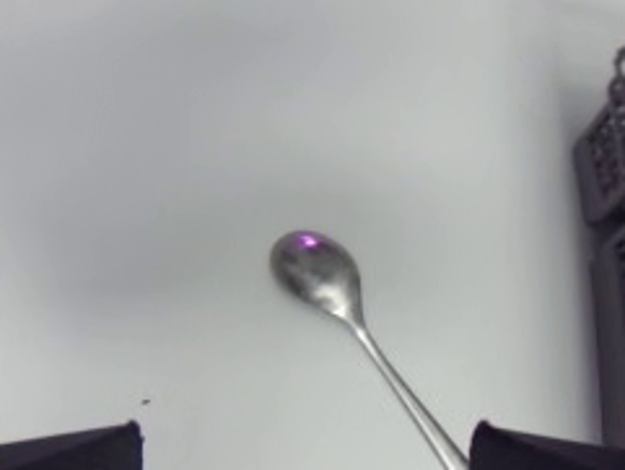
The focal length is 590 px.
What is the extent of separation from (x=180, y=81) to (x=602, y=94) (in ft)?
0.73

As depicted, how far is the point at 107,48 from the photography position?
26.8 centimetres

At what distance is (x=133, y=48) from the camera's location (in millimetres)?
270

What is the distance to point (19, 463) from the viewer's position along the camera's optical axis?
63mm

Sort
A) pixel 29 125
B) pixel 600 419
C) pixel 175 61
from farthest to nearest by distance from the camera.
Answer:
1. pixel 175 61
2. pixel 29 125
3. pixel 600 419

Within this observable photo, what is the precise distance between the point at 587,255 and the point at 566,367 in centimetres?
5.5

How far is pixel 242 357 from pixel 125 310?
0.05 meters

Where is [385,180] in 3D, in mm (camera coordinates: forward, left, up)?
(249, -31, 23)

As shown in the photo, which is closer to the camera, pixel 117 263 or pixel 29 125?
pixel 117 263

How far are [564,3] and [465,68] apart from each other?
105 millimetres

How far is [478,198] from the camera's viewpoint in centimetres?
25.0

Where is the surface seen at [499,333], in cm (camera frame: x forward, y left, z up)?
(22.4, -7.4, -3.8)

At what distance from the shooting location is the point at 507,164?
10.26 inches

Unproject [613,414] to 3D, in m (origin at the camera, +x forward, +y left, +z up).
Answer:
(0.202, -0.118, -0.068)

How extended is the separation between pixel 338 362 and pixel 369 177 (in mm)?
81

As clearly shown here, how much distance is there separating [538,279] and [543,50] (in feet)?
0.46

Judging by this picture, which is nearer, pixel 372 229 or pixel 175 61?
pixel 372 229

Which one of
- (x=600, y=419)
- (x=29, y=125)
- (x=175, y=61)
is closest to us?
(x=600, y=419)

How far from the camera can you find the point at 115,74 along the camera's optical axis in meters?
0.26

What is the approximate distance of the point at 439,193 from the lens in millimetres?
249

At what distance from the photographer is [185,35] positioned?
0.28m

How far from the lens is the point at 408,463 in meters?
0.20

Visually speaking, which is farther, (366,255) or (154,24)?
(154,24)
